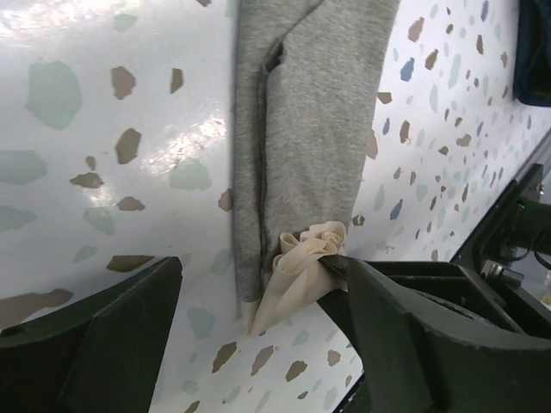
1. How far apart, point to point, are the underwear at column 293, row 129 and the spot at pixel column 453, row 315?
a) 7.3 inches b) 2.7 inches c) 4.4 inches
c
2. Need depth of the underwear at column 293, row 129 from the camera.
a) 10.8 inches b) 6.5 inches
b
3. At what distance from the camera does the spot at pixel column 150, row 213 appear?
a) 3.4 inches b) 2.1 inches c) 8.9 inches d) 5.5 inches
d
